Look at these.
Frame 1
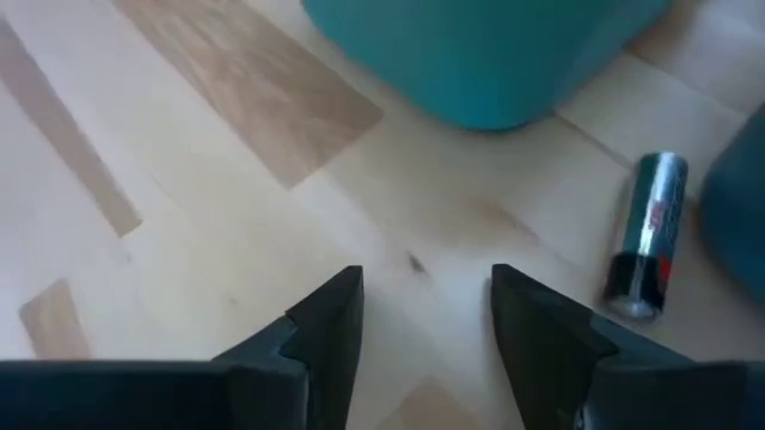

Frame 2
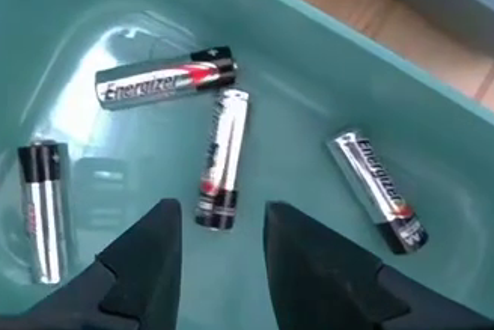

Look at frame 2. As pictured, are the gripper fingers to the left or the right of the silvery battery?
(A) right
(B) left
A
